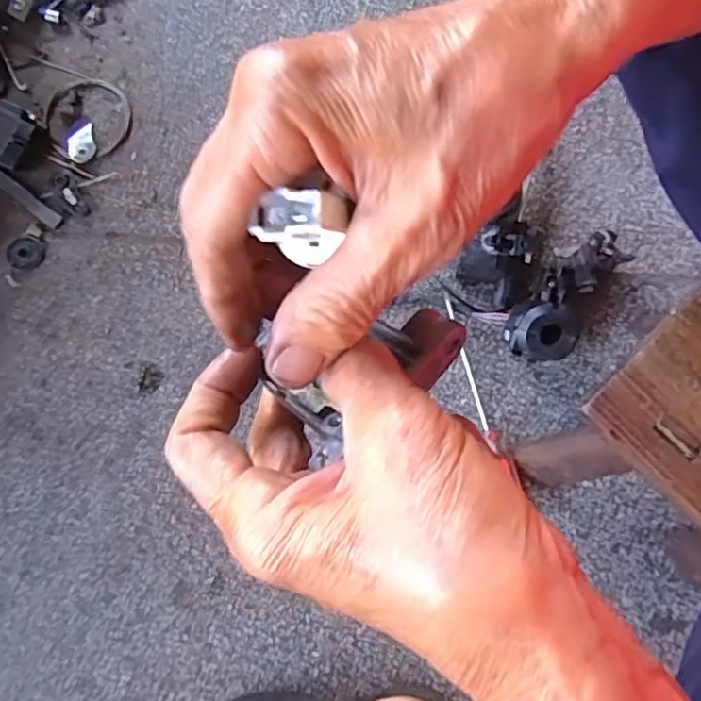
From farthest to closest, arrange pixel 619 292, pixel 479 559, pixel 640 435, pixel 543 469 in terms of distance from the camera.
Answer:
1. pixel 619 292
2. pixel 543 469
3. pixel 640 435
4. pixel 479 559

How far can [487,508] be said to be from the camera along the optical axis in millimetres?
152

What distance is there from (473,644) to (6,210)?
70.1 centimetres

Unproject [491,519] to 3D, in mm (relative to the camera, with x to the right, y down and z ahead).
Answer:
(33, 40, 150)

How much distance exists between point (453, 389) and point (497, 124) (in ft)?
1.701

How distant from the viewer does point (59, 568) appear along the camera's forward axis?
2.017 ft

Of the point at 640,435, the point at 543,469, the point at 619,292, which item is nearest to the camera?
the point at 640,435

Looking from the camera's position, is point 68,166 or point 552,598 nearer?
point 552,598

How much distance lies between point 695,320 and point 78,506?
581mm

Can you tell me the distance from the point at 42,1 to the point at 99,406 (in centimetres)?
49.4

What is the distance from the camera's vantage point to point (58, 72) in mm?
698

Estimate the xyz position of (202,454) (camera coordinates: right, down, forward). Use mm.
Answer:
(-45, 32, 188)

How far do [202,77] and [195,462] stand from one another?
64.4cm

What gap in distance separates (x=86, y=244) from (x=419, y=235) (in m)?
0.605

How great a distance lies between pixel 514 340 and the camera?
616mm

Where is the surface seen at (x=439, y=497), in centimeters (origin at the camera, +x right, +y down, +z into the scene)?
(2.1, 3.5, 15.3)

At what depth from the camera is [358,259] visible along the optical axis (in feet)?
0.524

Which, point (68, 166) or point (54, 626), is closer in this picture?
point (54, 626)

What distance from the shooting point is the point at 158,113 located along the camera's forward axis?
698 millimetres

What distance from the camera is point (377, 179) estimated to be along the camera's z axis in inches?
6.14

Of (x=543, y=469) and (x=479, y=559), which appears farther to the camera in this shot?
(x=543, y=469)

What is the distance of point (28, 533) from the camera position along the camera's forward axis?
620mm

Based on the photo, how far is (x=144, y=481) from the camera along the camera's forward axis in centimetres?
62.7
